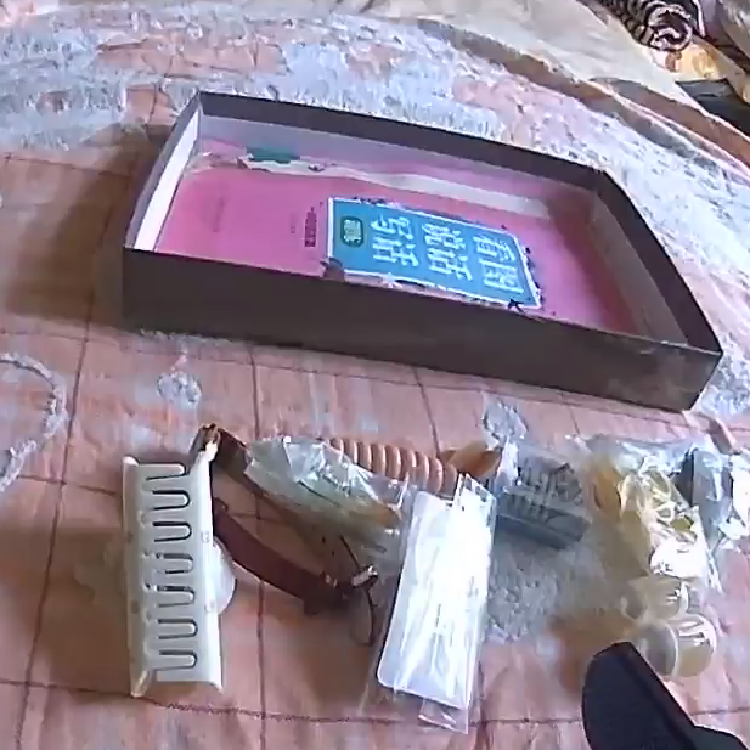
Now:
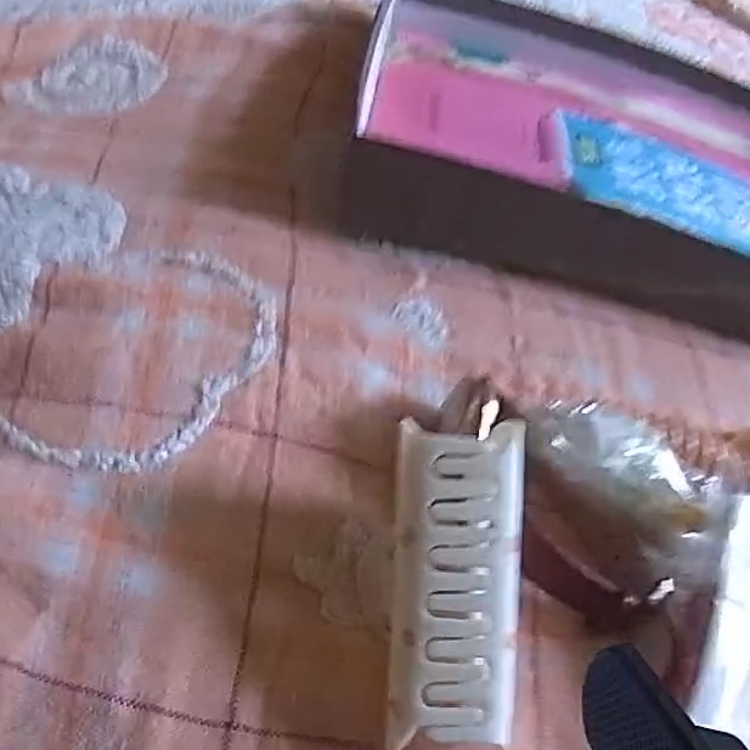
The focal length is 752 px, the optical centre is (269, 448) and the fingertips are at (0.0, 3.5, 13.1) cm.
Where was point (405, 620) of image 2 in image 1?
[133, 595]
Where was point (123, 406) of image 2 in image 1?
out of view
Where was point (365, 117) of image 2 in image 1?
[151, 230]
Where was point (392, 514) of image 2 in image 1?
[122, 523]
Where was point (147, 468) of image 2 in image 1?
out of view
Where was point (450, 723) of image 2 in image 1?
[170, 667]
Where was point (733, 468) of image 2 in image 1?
[439, 476]
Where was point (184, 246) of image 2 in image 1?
[2, 348]
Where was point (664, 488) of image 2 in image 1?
[355, 494]
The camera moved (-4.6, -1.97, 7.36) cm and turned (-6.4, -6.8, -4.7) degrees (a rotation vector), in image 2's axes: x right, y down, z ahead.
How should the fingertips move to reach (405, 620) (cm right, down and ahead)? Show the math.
Same point in image 1: (133, 595)
Lens distortion: small
With the camera's turn undone = (133, 595) rotated by (6.4, 6.8, 4.7) degrees = (217, 500)
Parallax in x = 217 - 405 = -188 px
Pixels from centre = 217 - 269 = -52 px
Depth = (focal length · move right - pixels from centre · move ahead) / parallax = (752 · (-4.6) - (-52) · 7.36) / (-188) = (-3459.2 - (-382.72)) / (-188) = -3076.48 / (-188) = 16.4 cm
Right of the camera ≈ 3.1 cm
Down from the camera ≈ 3.9 cm
Offset = (right, down, depth) - fingertips = (3.1, 3.9, 16.4) - (0.0, 3.5, 13.1) = (3.1, 0.4, 3.3) cm
Would closing now pinch that exact spot? no
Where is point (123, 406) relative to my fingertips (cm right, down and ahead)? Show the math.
Same point in image 1: out of view, so can't triangulate
Depth ≈ 20.9 cm
Right of the camera = (x - centre x) · depth / focal length = (123 - 269) · 20.9 / 752 = -4.1 cm
Down from the camera = (y - centre y) · depth / focal length = (406 - 448) · 20.9 / 752 = -1.2 cm
Offset = (right, down, depth) - fingertips = (-4.1, -1.2, 20.9) - (0.0, 3.5, 13.1) = (-4.1, -4.7, 7.8) cm
Would closing now pinch that exact spot? no
